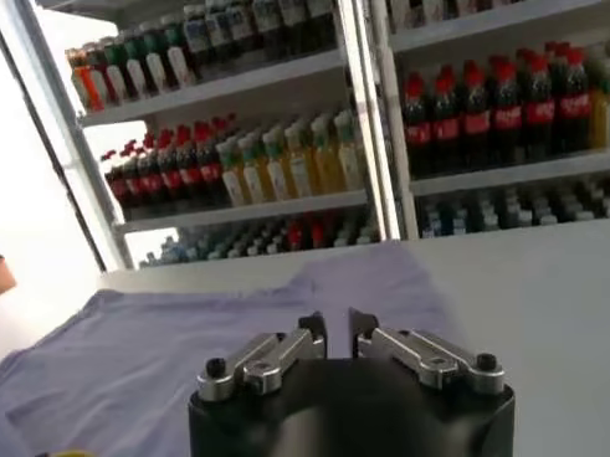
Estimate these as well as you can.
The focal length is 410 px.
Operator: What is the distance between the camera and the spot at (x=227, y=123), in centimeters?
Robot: 135.9 cm.
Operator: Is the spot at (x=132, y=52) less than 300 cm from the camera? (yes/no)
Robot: Yes.
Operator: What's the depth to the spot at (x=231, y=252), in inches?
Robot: 52.6 in.
